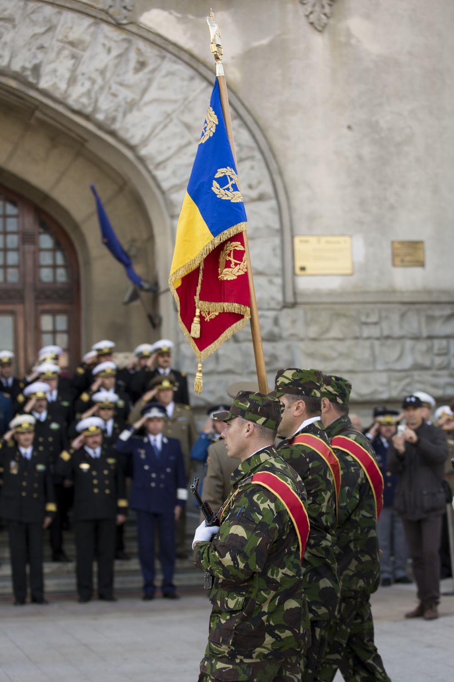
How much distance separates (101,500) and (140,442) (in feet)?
2.55

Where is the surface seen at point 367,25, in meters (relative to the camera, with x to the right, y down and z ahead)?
(1.93, -4.34, 11.97)

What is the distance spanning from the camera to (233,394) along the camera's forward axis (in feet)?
20.4

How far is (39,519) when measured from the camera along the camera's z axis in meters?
8.70

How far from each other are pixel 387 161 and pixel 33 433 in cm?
616

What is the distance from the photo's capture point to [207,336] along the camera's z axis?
5258 mm

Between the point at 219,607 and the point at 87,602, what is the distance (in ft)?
17.7

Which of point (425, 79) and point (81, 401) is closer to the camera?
point (81, 401)

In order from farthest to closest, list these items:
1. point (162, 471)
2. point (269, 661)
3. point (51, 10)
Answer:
point (51, 10), point (162, 471), point (269, 661)

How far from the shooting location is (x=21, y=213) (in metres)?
12.9

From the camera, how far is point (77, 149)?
12.1 meters

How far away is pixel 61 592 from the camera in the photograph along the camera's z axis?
359 inches

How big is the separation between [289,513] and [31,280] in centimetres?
986

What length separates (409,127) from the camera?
12.0m

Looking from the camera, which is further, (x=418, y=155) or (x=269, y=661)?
(x=418, y=155)

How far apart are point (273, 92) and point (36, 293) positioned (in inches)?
177

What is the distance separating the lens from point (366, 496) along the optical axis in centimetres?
520

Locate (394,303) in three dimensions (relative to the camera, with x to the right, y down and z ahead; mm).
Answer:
(2276, -502, 11789)

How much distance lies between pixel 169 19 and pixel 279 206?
282 centimetres

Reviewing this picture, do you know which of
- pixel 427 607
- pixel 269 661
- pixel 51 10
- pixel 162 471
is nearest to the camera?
pixel 269 661

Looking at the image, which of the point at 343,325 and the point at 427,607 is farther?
the point at 343,325

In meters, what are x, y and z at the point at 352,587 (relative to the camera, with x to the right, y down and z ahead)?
(0.72, 1.42, 5.03)

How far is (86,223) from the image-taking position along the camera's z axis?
12.6 meters
